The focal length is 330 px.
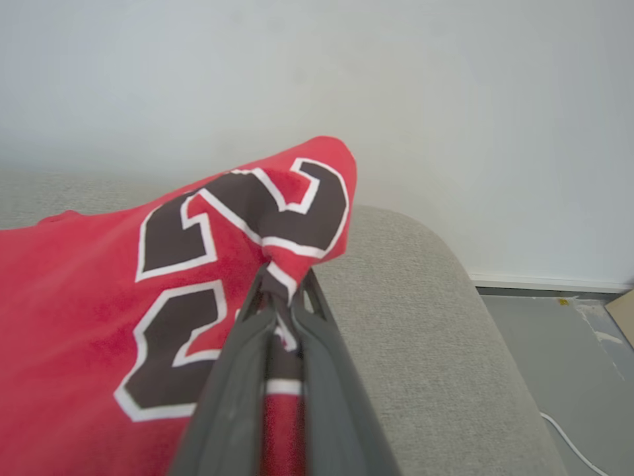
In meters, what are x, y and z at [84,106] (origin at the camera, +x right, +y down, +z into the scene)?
(-0.233, -0.132, 0.315)

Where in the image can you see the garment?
[39,318]

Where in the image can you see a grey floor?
[586, 377]

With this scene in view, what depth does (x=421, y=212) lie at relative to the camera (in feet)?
1.568

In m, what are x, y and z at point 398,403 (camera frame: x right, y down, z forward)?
(0.048, 0.097, 0.185)

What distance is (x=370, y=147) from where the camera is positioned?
39.2cm

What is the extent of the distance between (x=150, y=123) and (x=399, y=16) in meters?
0.262

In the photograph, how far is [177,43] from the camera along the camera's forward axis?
0.292 meters

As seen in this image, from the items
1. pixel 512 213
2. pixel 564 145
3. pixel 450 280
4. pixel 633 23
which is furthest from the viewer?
pixel 512 213

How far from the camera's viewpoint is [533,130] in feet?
1.328

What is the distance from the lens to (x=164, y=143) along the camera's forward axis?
35.5 centimetres

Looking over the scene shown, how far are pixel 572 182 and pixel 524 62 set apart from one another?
0.726ft

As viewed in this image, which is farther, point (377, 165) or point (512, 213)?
point (512, 213)

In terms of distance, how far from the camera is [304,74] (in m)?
0.327

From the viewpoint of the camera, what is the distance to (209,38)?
29.4 centimetres

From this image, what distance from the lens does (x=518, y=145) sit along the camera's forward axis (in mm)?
418

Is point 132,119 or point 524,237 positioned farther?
point 524,237

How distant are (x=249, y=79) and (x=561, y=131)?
37.2cm

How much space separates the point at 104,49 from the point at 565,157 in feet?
1.775
